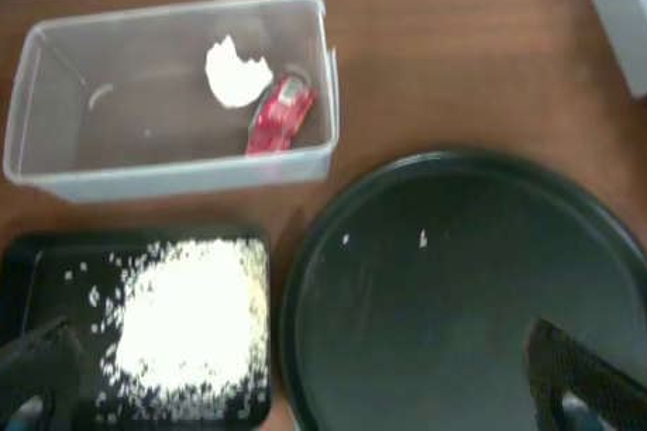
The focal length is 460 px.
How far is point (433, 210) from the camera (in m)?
0.48
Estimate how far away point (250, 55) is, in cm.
54.7
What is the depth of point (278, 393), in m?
0.42
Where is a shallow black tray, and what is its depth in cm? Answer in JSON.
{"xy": [37, 297], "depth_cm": 47.2}
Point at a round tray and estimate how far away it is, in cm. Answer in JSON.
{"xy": [463, 247], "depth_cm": 46.3}
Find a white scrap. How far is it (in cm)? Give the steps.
Position in the image: (240, 78)
Edges: (211, 49), (258, 96)
Span in pixels = sqrt((258 - 211)^2 + (96 - 49)^2) = 66 px
Real span: about 7.4 cm
Depth = focal length * real span / span in pixels = 460 * 7.4 / 66 = 51.6 cm
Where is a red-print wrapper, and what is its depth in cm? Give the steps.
Position in the image: (286, 104)
Edges: (260, 108), (298, 127)
Span in pixels = sqrt((298 - 260)^2 + (127 - 108)^2) = 42 px
Real span: about 4.9 cm
Depth = focal length * real span / span in pixels = 460 * 4.9 / 42 = 53.7 cm
